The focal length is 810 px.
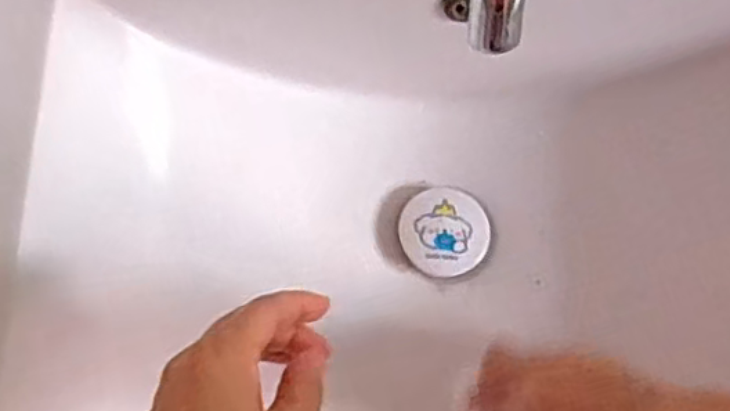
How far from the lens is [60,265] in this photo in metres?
0.467

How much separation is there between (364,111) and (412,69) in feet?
0.152

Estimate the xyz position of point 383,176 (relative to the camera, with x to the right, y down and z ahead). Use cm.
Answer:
(1.2, -2.2, 59.1)

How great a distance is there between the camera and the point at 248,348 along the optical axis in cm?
32.6

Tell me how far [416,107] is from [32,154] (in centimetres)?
27.1

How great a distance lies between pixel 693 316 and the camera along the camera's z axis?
0.539m

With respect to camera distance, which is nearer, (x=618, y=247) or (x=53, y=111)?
(x=53, y=111)

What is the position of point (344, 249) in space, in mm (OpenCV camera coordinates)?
(-16, 30, 583)

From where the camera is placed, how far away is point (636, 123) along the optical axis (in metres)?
0.562

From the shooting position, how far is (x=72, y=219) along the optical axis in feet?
1.556

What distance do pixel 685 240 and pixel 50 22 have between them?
0.426 meters

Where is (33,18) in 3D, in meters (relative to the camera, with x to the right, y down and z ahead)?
(-0.201, -0.113, 0.468)

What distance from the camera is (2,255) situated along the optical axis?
0.433m

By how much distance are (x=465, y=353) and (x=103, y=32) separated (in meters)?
0.323

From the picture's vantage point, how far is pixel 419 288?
1.903ft

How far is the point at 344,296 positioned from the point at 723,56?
11.70 inches

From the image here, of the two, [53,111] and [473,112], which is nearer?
[53,111]

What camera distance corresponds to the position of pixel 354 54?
0.579m

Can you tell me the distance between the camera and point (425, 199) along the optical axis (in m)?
0.584

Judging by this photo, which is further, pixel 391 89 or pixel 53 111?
pixel 391 89

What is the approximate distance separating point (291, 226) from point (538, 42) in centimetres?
21.9
